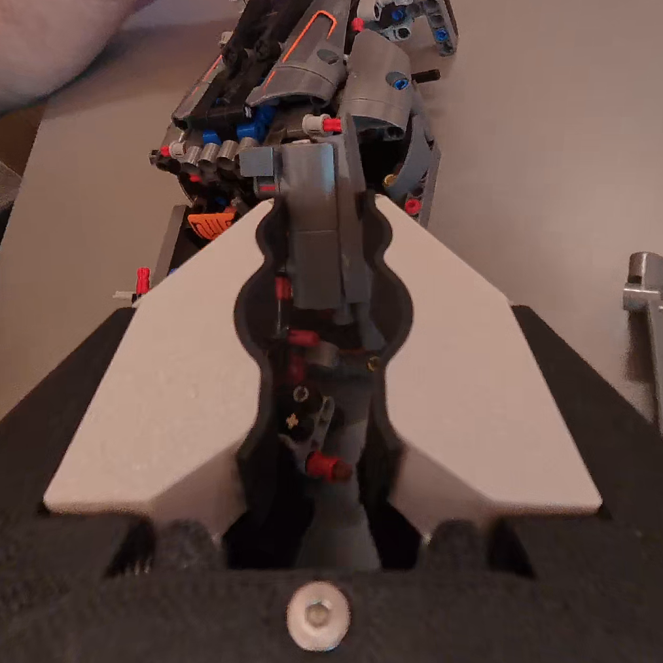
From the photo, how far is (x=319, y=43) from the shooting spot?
6.86 inches

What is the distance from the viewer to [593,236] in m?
0.170

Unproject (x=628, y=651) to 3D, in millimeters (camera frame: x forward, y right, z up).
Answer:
(53, 27, -28)

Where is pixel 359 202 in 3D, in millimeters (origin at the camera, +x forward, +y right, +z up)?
(143, 8, 37)

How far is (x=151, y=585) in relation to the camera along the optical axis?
56 mm

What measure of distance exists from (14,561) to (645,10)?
259 millimetres

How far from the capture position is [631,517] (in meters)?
0.066

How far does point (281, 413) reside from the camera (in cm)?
16.5

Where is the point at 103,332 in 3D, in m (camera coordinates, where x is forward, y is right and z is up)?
(0.088, -0.038, 0.001)

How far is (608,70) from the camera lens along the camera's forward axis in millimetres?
191

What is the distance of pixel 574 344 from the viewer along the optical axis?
160 mm

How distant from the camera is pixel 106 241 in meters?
0.286

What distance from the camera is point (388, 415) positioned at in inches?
3.00
